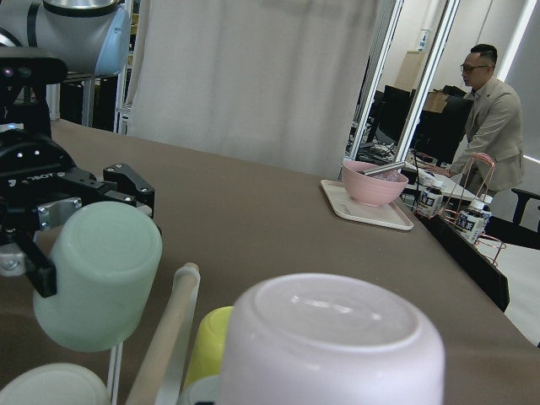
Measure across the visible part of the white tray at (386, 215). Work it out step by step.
Real size ≈ 25.4 cm
Opposite edges: (326, 194), (411, 227)
Size in pixels = √((411 − 326)² + (227 − 194)²) = 91 px
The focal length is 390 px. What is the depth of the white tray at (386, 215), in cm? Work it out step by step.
Depth = focal length × real size / size in pixels = 390 × 25.4 / 91 = 108.9 cm
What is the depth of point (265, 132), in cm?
192.2
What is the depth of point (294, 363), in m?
0.086
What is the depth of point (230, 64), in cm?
182.1
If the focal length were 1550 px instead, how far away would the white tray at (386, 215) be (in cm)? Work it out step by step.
Depth = focal length × real size / size in pixels = 1550 × 25.4 / 91 = 432.6 cm
